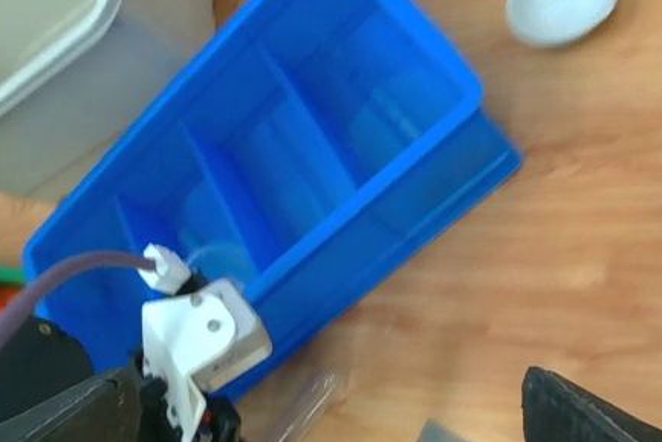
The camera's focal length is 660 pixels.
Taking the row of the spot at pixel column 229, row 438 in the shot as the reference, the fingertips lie above it.
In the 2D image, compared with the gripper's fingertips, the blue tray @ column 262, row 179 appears higher.
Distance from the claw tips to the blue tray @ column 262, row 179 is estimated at 383 mm.
